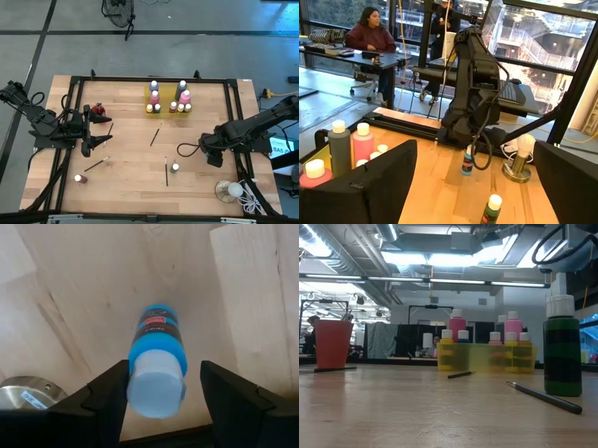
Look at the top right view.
1. Estimate, in the real 3D scene, the distance from the person near (370, 31) to pixel (579, 81).
Options: 160 cm | 279 cm
279 cm
2. I'm checking: the person near (370, 31) further than 100 cm from the camera?
Options: Yes | No
Yes
3. camera-to-pixel (515, 44) minus camera-to-pixel (407, 175)?
Options: 58 cm | 182 cm | 103 cm | 323 cm
323 cm
4. Say whether pixel (465, 201) is located less than 100 cm from the camera that shot this.
Options: Yes | No
Yes
5. Estimate the camera's range to pixel (579, 81).
Options: 60 cm | 233 cm | 118 cm
60 cm
6. How far from the camera would you say pixel (484, 173) is?
Options: 67 cm | 38 cm
67 cm
7. Estimate the distance between the camera and pixel (554, 122).
Options: 176 cm | 110 cm | 69 cm | 43 cm
69 cm
8. What's the z-distance of pixel (507, 27) from the camera?
Options: 1210 cm | 169 cm | 325 cm | 627 cm
325 cm
